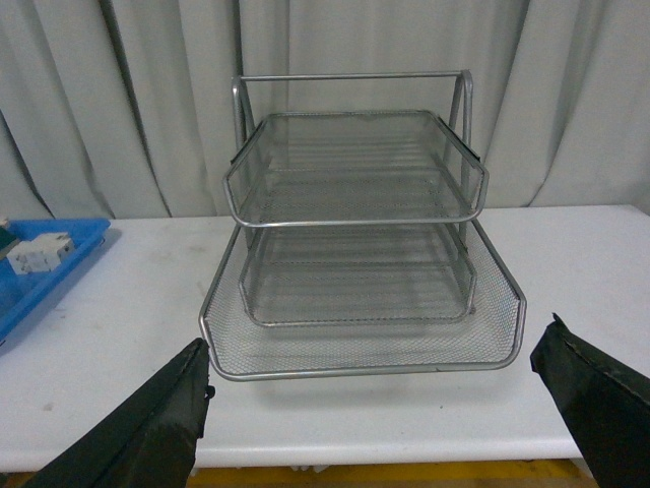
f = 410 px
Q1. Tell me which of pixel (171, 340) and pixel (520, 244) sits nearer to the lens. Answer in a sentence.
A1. Between pixel (520, 244) and pixel (171, 340), the nearer to the camera turns out to be pixel (171, 340).

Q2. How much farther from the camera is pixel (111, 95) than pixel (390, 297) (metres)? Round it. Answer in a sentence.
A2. Measured from the camera, pixel (111, 95) sits behind pixel (390, 297) by 0.09 m.

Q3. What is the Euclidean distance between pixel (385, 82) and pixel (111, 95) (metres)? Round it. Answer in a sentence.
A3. The 3D distance between pixel (385, 82) and pixel (111, 95) comes to 0.43 m.

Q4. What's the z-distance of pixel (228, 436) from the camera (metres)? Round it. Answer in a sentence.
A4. Relative to the camera, pixel (228, 436) sits at a depth of 0.37 m.

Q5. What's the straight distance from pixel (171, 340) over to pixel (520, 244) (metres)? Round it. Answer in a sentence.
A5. Pixel (171, 340) and pixel (520, 244) are 0.53 m apart.

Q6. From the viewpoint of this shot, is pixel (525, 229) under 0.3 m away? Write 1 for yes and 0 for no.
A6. 0

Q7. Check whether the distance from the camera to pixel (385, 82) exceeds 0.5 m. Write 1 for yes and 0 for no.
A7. 1

